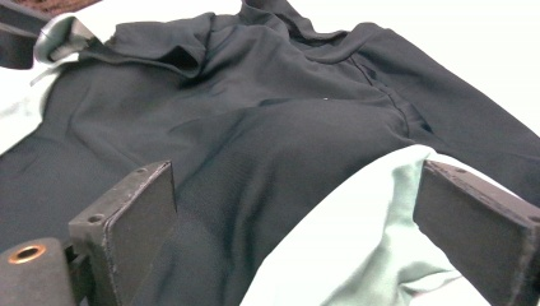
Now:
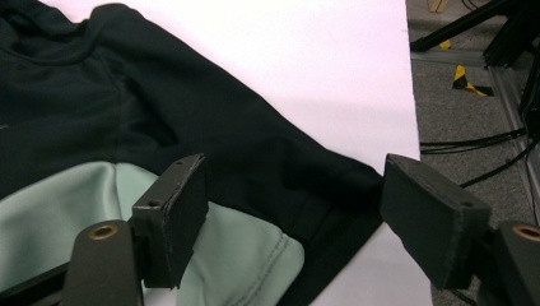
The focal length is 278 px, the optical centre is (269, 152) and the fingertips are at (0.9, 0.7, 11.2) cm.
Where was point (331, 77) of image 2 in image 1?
out of view
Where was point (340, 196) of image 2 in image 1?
out of view
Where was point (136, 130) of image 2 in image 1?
[425, 129]
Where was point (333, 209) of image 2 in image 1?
out of view
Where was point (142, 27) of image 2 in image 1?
[402, 45]
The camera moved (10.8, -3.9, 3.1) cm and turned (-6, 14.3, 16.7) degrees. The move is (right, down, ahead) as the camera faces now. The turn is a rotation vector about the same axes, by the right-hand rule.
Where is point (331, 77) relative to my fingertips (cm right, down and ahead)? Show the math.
In image 1: out of view, so can't triangulate
Depth ≈ 18.6 cm
Right of the camera = (x - centre x) × depth / focal length = (331 - 269) × 18.6 / 278 = 4.1 cm
Down from the camera = (y - centre y) × depth / focal length = (77 - 152) × 18.6 / 278 = -5.0 cm
From the fingertips = (right, down, depth) - fingertips = (4.1, -5.0, 18.6) - (0.9, 0.7, 11.2) = (3.2, -5.7, 7.4) cm
If I closed now, would that point be between the fingertips? no
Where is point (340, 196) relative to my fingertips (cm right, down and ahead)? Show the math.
In image 1: out of view, so can't triangulate
Depth ≈ 12.9 cm
Right of the camera = (x - centre x) × depth / focal length = (340 - 269) × 12.9 / 278 = 3.3 cm
Down from the camera = (y - centre y) × depth / focal length = (196 - 152) × 12.9 / 278 = 2.0 cm
From the fingertips = (right, down, depth) - fingertips = (3.3, 2.0, 12.9) - (0.9, 0.7, 11.2) = (2.4, 1.3, 1.7) cm
If I closed now, would that point be between the fingertips? no
